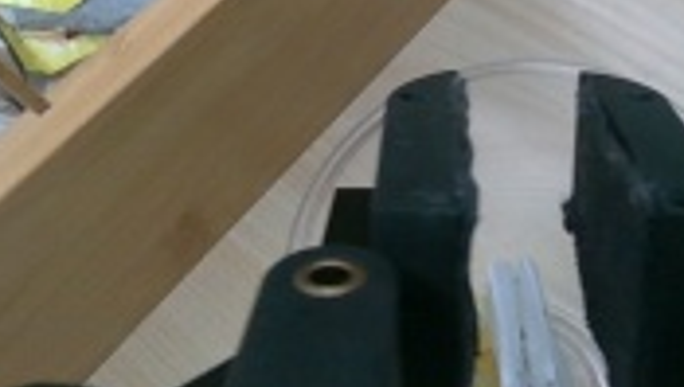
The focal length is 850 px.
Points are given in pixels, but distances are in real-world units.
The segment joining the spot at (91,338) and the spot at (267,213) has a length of 2.1 inches.
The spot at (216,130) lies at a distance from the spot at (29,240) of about 1.9 inches.
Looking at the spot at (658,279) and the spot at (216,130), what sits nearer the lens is the spot at (658,279).
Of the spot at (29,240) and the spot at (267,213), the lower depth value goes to the spot at (29,240).
